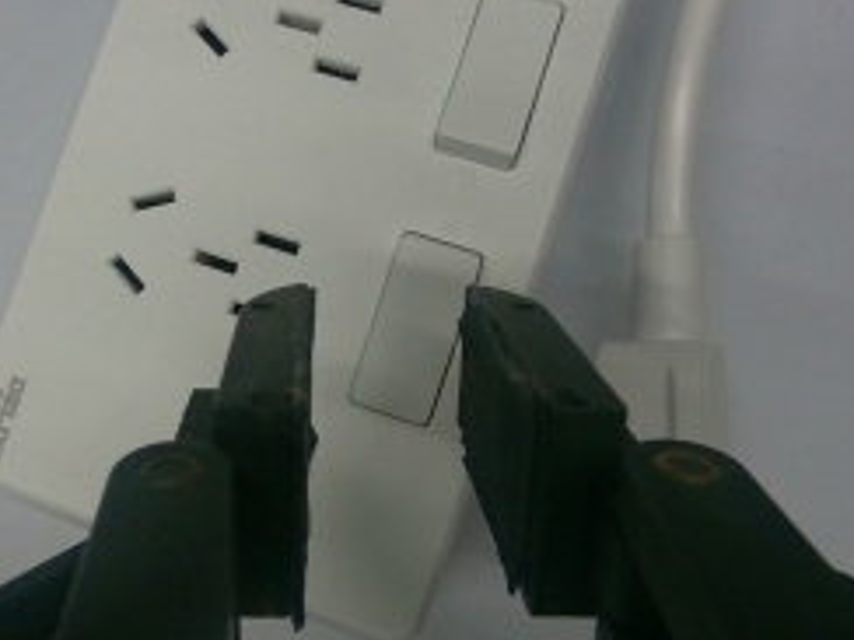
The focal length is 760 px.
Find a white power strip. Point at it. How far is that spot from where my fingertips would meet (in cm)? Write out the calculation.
Where the fingertips would meet: at (380, 347), depth: about 11.2 cm
White power strip: at (330, 124), depth: about 12.9 cm
Ahead = object depth - fingertip depth = 12.9 - 11.2 = 1.7 cm
Right of the fingertips: about -0.7 cm
Down from the fingertips: about -3.7 cm
Straight-line distance = sqrt(ahead^2 + right^2 + down^2) = sqrt(1.7^2 + (-0.7)^2 + (-3.7)^2) = 4.1 cm
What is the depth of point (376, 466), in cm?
12.2
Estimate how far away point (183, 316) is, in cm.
13.0
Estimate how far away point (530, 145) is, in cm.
12.4
